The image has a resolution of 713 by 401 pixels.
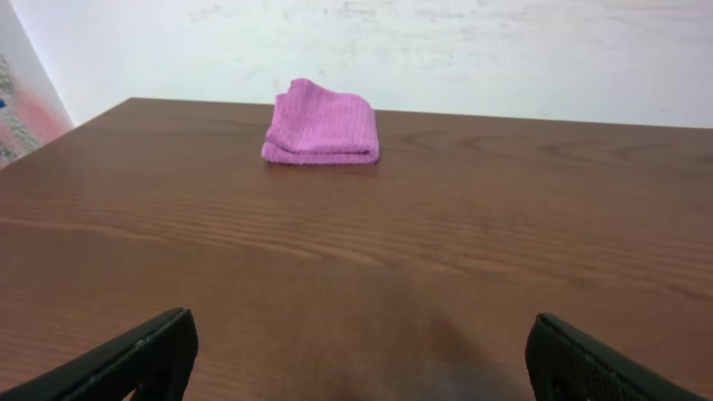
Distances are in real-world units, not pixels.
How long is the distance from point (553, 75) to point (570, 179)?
0.229m

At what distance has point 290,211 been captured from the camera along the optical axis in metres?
0.396

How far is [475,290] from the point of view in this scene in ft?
0.996

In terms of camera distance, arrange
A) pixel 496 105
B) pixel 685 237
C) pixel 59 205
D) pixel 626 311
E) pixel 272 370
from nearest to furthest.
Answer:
pixel 272 370 → pixel 626 311 → pixel 685 237 → pixel 59 205 → pixel 496 105

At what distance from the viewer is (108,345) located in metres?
0.070

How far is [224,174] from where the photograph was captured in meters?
0.458

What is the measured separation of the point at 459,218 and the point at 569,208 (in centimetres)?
12.4

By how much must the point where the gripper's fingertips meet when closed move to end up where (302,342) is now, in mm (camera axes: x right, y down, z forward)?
(-41, 71, 172)

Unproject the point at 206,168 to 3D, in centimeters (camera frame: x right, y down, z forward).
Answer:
(-19.8, -4.2, 46.9)

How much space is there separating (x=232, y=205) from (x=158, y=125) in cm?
28.6

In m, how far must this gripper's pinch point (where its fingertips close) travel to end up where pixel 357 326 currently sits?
0.192

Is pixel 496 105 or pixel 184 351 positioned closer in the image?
pixel 184 351

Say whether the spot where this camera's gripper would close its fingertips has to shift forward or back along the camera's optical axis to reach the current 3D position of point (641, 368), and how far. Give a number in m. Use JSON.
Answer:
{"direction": "back", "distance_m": 0.030}

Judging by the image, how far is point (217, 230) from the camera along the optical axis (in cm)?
37.1

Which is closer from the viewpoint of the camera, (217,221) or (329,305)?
(329,305)

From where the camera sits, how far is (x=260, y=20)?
0.611 meters

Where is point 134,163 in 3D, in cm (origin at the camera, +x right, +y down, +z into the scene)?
(-30.4, -5.1, 48.6)

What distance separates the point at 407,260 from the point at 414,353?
0.306ft

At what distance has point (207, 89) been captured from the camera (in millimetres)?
698

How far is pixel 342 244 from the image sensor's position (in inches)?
13.84

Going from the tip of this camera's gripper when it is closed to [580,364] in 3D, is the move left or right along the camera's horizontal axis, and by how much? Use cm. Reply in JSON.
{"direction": "right", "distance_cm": 4.6}

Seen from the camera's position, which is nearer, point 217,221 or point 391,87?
point 217,221

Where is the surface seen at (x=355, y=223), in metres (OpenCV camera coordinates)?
(-0.003, 0.023, 0.377)

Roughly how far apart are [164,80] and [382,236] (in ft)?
1.952

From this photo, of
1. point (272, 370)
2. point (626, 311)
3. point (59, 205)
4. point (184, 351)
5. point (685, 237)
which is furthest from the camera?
point (59, 205)

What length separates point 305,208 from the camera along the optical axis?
0.397 meters

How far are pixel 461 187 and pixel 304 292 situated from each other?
0.745 ft
